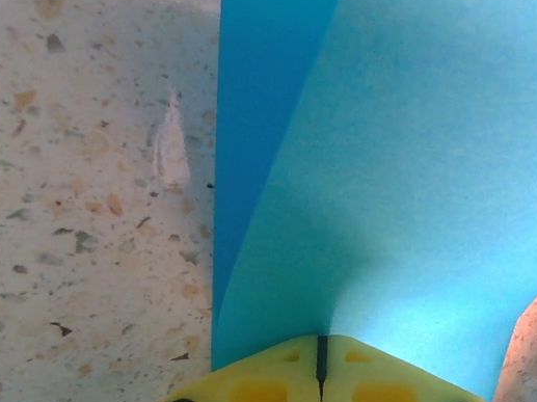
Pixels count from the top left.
Measured at the fingertips, my distance to the paper at (465,131) is 6.1cm.
